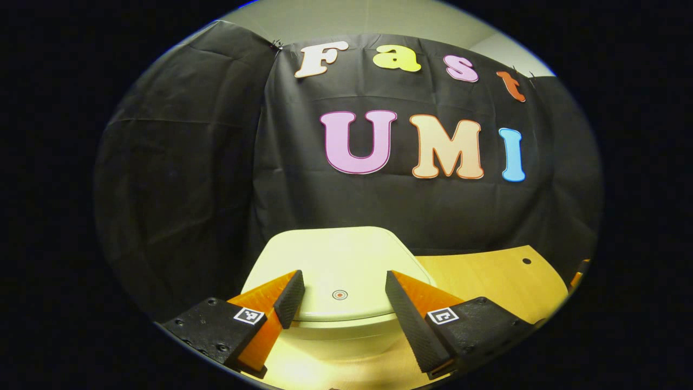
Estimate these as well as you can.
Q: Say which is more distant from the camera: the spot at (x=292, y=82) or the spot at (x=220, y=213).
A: Probably the spot at (x=292, y=82).
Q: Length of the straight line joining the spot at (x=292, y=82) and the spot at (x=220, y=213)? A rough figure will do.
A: Approximately 74 centimeters.
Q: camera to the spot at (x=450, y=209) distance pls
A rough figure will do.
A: 63 centimeters.
